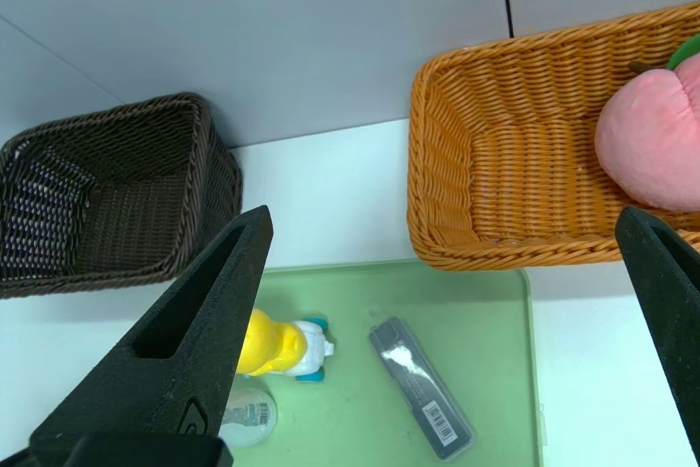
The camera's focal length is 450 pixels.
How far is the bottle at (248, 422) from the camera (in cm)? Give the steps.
True span ≈ 5.7 cm
Opposite edges: (242, 447), (257, 390)
Span in the image = sqrt((257 - 242)^2 + (447 - 390)^2) = 59 px
Depth = focal length * true span / span in the image = 450 * 5.7 / 59 = 43.5 cm
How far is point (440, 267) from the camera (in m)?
0.33
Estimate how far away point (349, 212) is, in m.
0.47
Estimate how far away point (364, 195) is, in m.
0.48
